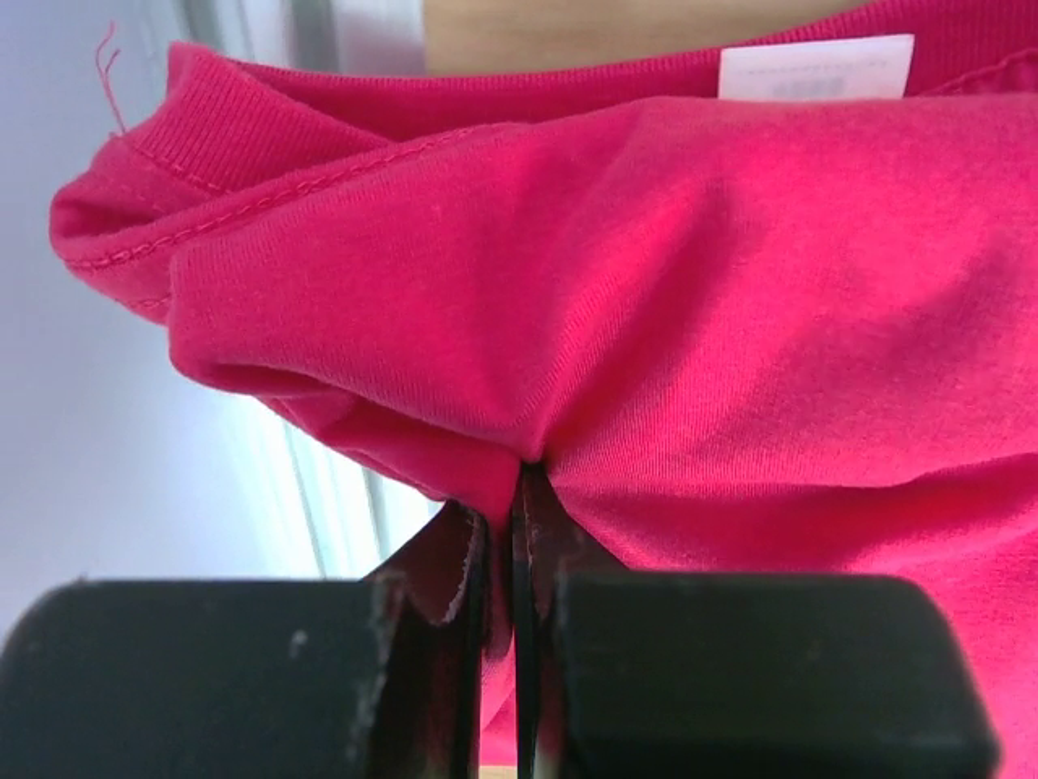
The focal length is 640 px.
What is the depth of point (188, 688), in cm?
3.0
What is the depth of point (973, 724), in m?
0.030
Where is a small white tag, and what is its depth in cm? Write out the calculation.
Pixel: (852, 68)
Endpoints: (721, 73), (909, 66)
Size in pixels = sqrt((909 - 721)**2 + (73 - 66)**2) = 188 px
True size ~ 3.6 cm
Depth = focal length * true size / size in pixels = 640 * 3.6 / 188 = 12.3 cm
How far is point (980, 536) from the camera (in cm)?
14.0
